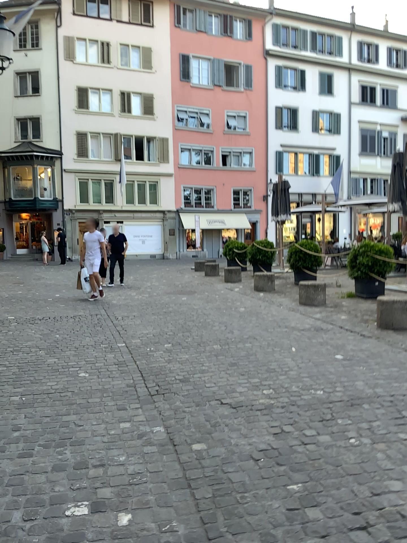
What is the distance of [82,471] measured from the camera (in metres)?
2.56

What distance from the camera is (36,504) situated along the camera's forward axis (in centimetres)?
224

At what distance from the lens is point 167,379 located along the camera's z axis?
417 centimetres

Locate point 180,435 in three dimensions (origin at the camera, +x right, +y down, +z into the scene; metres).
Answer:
(-0.15, 1.14, 3.03)

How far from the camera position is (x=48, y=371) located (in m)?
4.42

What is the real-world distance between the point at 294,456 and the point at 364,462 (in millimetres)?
394

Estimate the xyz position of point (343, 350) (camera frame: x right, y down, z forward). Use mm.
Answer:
(1548, 928, 4957)

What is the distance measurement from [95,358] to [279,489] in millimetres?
2981

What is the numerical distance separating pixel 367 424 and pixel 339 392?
624 millimetres

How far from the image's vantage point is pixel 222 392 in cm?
381

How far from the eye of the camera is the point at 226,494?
7.68ft

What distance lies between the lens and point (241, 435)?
9.85 ft

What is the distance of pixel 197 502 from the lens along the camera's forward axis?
2.28 metres

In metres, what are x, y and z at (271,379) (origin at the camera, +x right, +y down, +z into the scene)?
(0.62, 1.03, 4.08)

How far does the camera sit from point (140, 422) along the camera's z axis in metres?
3.24
